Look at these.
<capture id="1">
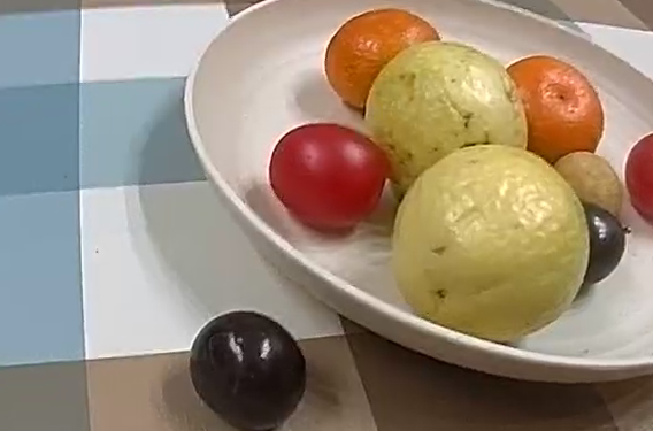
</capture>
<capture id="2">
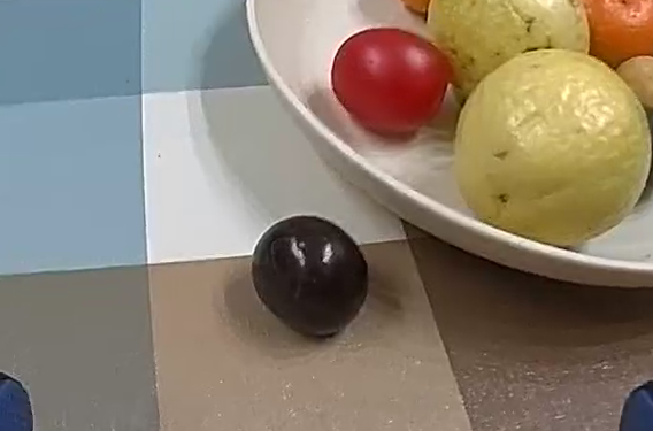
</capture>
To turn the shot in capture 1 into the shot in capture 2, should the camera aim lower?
Yes
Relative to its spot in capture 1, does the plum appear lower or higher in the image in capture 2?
Higher
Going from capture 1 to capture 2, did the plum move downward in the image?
No
